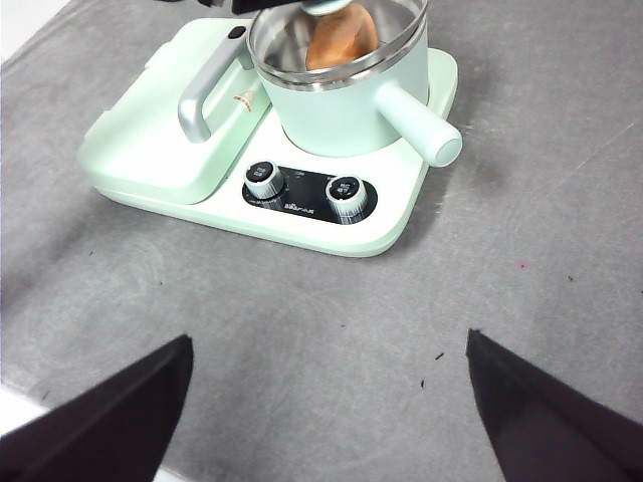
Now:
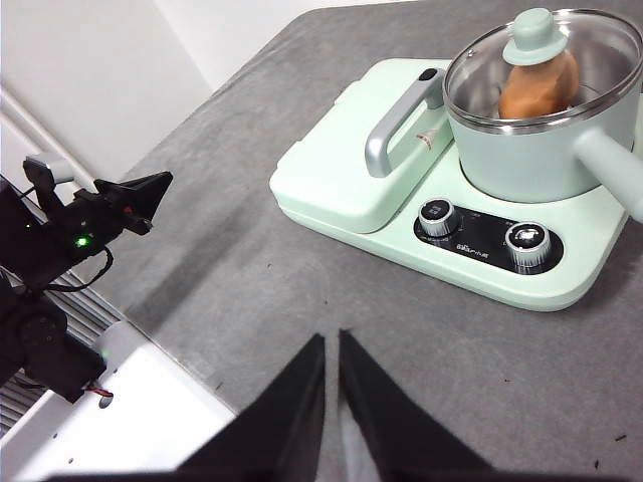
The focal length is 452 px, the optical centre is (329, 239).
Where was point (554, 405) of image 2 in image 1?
[383, 339]
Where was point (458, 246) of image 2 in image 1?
[286, 206]
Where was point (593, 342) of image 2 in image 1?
[411, 278]
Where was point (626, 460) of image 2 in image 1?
[445, 375]
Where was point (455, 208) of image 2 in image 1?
[279, 168]
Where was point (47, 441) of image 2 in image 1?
out of view
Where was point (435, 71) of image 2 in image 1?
[244, 29]
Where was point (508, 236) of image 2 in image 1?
[329, 190]
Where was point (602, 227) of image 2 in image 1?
[407, 174]
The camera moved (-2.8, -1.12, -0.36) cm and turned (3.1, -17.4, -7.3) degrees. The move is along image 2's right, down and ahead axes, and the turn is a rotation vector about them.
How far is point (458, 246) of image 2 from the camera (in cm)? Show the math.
Match in image 1: (286, 206)
Lens distortion: small
With the camera's turn undone = (286, 206) rotated by (-3.1, 17.4, 7.3) degrees = (427, 234)
Disparity in x = 427 - 458 = -31 px
Pixels from centre = 427 - 329 = 98 px
Depth = (focal length · move right - pixels from centre · move ahead) / disparity = (452 · (-2.8) - 98 · (-0.36)) / (-31) = (-1265.6 - (-35.28)) / (-31) = -1230.32 / (-31) = 39.7 cm
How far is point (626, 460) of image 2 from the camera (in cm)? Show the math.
Match in image 1: (445, 375)
Lens distortion: small
With the camera's turn undone = (445, 375) rotated by (-3.1, 17.4, 7.3) degrees = (589, 448)
Disparity in x = 589 - 626 = -37 px
Pixels from centre = 589 - 329 = 260 px
Depth = (focal length · move right - pixels from centre · move ahead) / disparity = (452 · (-2.8) - 260 · (-0.36)) / (-37) = (-1265.6 - (-93.6)) / (-37) = -1172 / (-37) = 31.7 cm
